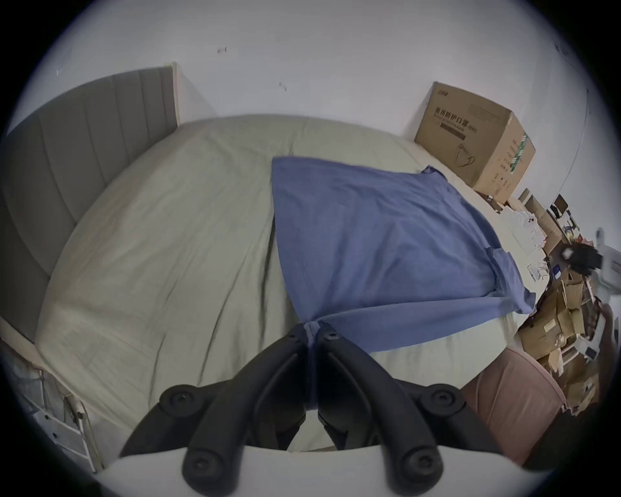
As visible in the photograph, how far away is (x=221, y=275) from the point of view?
20.3 centimetres

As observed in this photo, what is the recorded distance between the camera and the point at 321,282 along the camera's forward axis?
21.4 centimetres

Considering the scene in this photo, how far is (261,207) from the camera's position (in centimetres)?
28.7

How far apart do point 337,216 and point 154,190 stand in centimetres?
38.4

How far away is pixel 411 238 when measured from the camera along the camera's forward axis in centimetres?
28.1

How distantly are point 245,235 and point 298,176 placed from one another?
0.181m

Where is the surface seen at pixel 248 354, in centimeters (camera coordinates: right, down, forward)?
(-6.0, 10.3, 15.4)

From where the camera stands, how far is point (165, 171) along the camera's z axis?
337 mm

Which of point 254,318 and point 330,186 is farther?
point 330,186

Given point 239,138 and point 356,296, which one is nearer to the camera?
point 356,296

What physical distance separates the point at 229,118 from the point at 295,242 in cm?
88.1

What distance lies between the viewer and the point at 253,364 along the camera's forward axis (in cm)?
6.6

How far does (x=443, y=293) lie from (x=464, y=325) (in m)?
0.061

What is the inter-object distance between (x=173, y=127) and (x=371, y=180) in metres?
0.987

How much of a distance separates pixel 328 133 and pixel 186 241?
66.0 centimetres

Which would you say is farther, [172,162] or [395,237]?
[172,162]

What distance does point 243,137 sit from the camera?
506 millimetres

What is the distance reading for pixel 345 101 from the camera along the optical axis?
811mm

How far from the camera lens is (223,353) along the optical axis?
14.9 centimetres

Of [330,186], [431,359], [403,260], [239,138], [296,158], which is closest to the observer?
[431,359]

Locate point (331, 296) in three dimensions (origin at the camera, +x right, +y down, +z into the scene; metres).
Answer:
(0.024, 0.053, 0.205)

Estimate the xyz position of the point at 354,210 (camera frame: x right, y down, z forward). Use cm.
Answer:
(7.5, -6.6, 30.6)

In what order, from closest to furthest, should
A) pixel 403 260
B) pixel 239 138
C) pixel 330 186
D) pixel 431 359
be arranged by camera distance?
pixel 431 359, pixel 403 260, pixel 330 186, pixel 239 138
